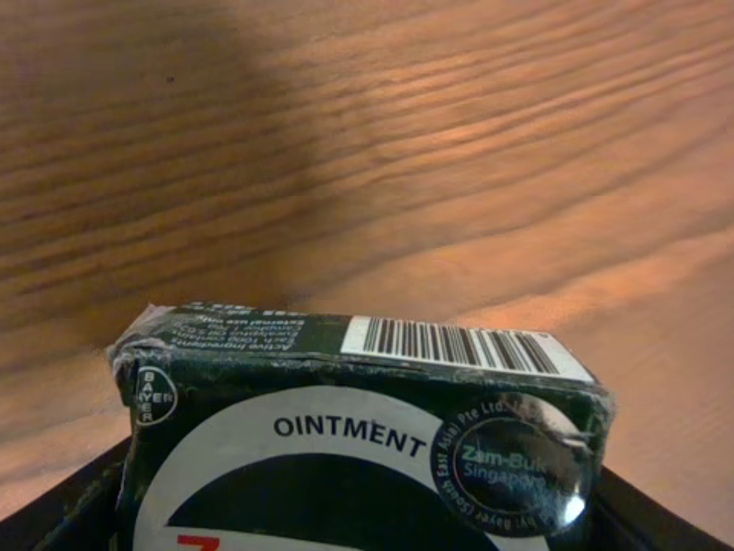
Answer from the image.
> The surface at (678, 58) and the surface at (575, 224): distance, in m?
approx 0.092 m
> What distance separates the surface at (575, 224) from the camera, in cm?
Its depth is about 19.5 cm.
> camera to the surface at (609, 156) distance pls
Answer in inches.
It's 7.9 in away.
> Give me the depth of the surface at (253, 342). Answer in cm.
The camera is 6.7 cm from the surface at (253, 342).
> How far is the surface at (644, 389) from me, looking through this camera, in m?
The camera is 0.202 m from the surface at (644, 389).
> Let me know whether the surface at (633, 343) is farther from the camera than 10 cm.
yes
